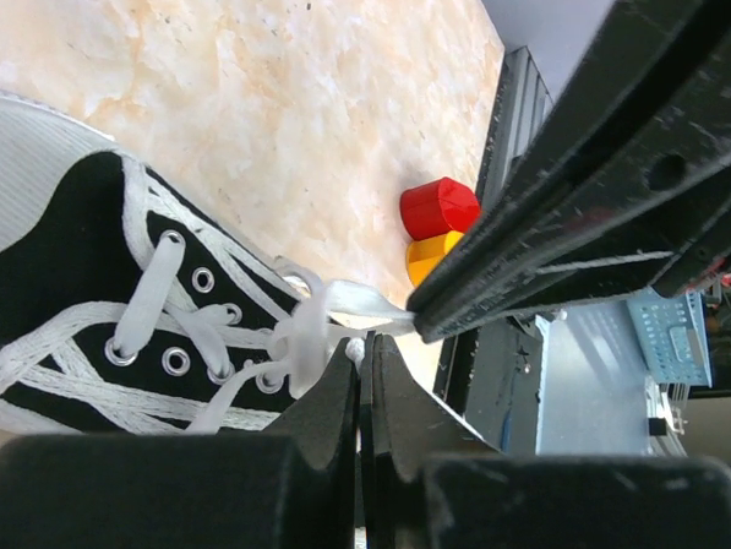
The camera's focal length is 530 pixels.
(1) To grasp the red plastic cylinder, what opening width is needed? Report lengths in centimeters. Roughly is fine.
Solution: 4
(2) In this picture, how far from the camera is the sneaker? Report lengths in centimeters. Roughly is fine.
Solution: 14
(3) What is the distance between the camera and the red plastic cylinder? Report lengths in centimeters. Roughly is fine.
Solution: 36
